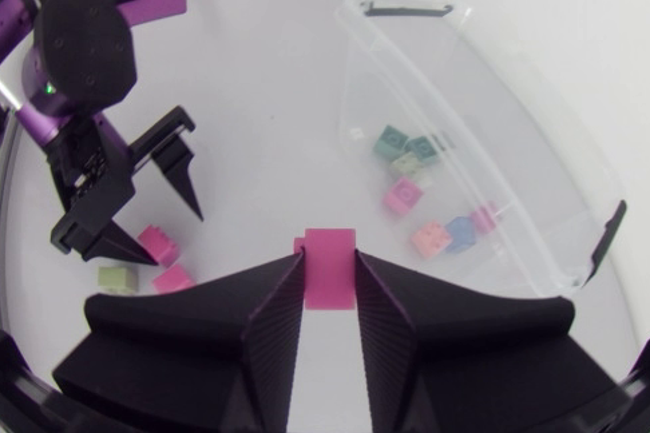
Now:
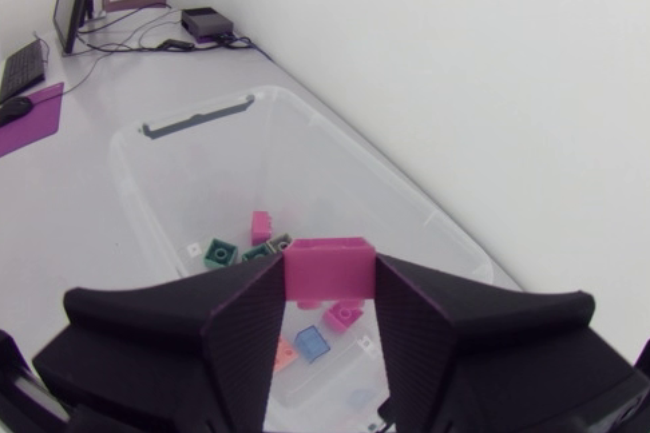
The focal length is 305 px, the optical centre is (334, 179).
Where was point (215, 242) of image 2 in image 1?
[389, 128]
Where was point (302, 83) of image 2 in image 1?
hidden
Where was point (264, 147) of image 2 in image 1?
[444, 54]
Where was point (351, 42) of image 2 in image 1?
out of view
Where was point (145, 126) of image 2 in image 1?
[371, 2]
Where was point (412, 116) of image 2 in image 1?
[542, 65]
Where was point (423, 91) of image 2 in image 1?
[556, 46]
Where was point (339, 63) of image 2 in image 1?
[477, 2]
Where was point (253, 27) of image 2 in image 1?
out of view
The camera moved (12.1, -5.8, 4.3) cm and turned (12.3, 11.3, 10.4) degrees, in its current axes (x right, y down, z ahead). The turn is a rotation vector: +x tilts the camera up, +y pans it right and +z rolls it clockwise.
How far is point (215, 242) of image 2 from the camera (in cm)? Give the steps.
In image 1: (389, 128)
Lens distortion: too large to triangulate
Depth ≈ 32.9 cm
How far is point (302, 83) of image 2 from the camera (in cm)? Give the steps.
In image 1: hidden, so can't triangulate
Depth ≈ 71.1 cm
